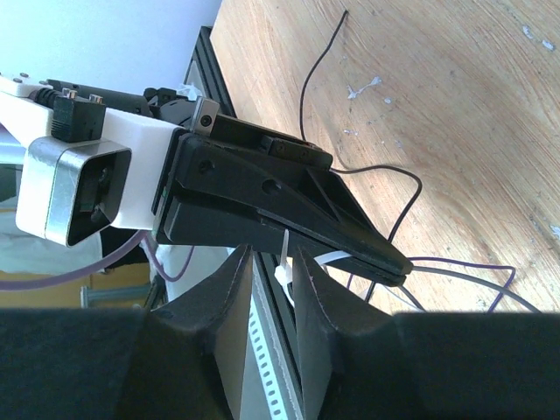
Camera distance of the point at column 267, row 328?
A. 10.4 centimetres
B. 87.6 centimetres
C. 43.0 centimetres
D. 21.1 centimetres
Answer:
C.
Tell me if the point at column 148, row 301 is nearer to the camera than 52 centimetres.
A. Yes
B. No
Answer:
B.
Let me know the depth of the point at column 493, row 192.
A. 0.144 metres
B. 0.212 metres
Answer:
B.
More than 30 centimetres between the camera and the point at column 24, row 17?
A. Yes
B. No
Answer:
A.
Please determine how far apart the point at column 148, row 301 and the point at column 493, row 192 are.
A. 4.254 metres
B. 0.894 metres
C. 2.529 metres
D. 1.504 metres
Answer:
B.
